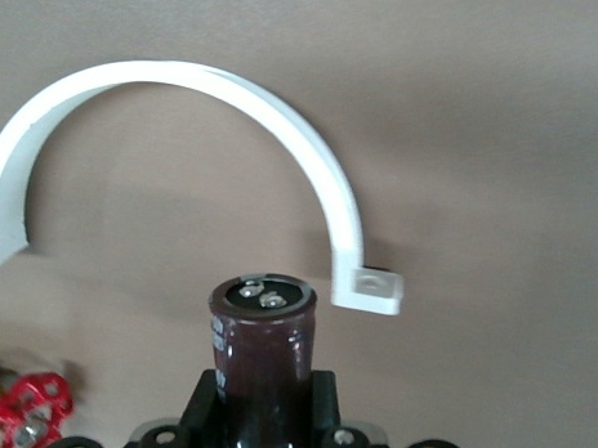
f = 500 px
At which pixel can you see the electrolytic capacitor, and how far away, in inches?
(259,388), 5.3 inches
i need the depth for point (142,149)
about 8.4 inches
